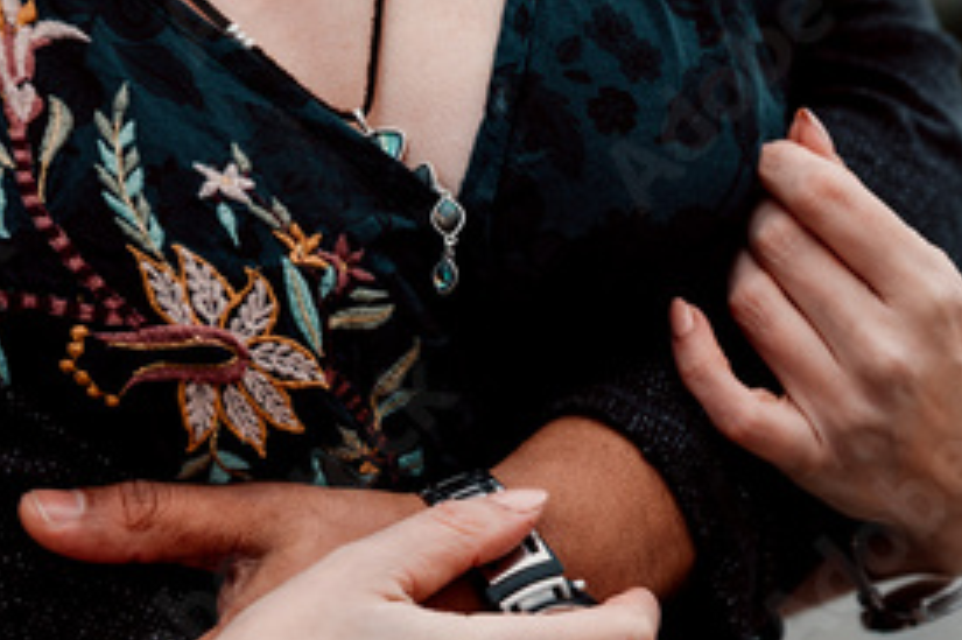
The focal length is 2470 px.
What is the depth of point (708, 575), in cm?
67.9
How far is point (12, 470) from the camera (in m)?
0.625
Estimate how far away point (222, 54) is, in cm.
62.8
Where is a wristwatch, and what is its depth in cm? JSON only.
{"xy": [526, 578], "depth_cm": 63.7}
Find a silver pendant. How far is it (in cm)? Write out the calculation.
Location: (439, 211)
Edges: (362, 113), (460, 281)
Size in the image = sqrt((460 - 362)^2 + (281 - 113)^2) = 194 px
Physical size ≈ 5.1 cm
Distance from the camera = focal length * physical size / size in the image = 2470 * 5.1 / 194 = 64.9 cm
